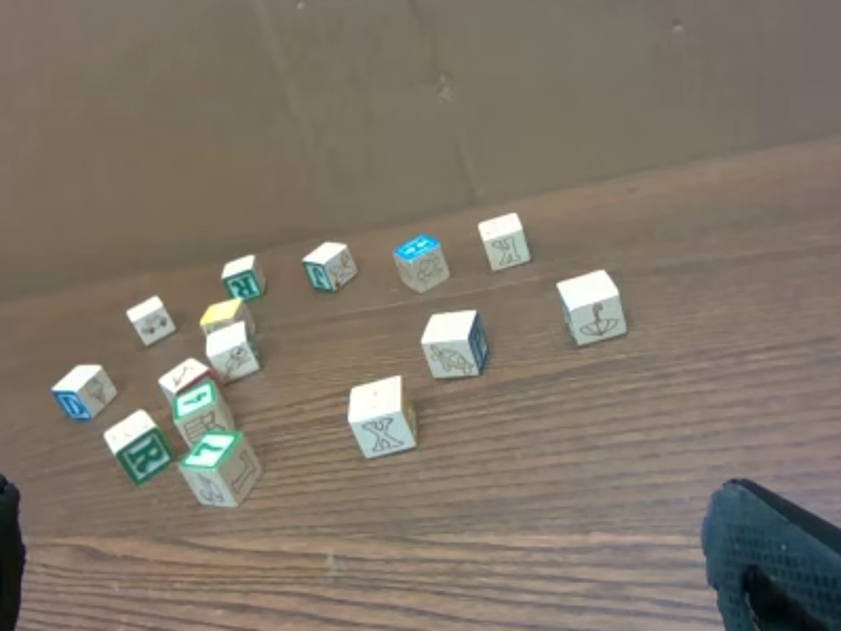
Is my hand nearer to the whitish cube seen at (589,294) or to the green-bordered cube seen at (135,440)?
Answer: The whitish cube
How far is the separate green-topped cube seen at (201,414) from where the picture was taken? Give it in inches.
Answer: 17.0 inches
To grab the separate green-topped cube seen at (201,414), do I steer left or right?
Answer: Left
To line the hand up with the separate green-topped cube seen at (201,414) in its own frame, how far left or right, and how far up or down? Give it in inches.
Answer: 4.5 inches left and 7.7 inches down
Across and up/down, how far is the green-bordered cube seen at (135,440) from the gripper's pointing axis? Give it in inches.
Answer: 6.1 inches left and 8.1 inches down
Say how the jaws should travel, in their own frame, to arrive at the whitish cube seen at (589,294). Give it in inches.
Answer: 4.6 inches right, 4.3 inches down and 10.9 inches forward
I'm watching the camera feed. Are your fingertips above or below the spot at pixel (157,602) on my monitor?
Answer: Above
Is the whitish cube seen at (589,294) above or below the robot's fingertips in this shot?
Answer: Above
